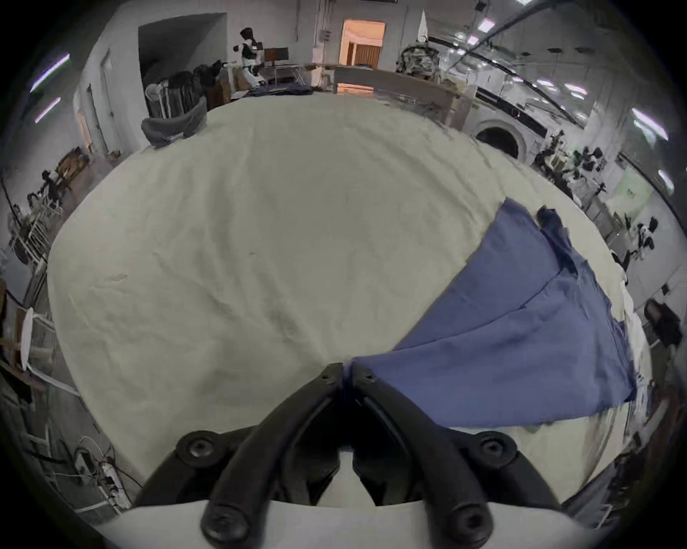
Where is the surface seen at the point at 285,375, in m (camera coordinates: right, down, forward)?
(-0.040, 0.068, 0.124)

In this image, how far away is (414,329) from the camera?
0.15m

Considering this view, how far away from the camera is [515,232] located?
9.72 inches

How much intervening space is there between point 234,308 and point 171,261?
93 mm

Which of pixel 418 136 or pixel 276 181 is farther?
pixel 418 136

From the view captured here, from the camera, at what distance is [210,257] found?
0.533 feet

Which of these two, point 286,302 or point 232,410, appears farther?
point 286,302

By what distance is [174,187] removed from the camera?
0.21m

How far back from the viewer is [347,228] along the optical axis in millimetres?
200

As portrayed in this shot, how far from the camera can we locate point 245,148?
274 millimetres

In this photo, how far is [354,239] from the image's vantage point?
0.635 ft

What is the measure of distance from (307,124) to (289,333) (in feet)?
1.41

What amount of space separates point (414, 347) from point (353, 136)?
0.38m

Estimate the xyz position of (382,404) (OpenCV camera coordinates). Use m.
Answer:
(0.017, 0.057, 0.078)

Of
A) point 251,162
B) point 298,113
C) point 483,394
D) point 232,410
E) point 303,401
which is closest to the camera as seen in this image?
point 303,401

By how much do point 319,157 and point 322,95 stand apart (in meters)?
0.64

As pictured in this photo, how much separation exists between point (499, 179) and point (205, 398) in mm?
621

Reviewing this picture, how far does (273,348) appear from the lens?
132 millimetres

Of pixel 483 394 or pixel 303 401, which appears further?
pixel 483 394

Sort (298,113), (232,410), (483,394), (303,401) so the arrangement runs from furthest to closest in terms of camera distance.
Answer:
1. (298,113)
2. (483,394)
3. (232,410)
4. (303,401)

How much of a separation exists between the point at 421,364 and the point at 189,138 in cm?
58.9

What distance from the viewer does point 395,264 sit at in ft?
0.61

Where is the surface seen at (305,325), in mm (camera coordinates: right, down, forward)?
(-28, 37, 145)
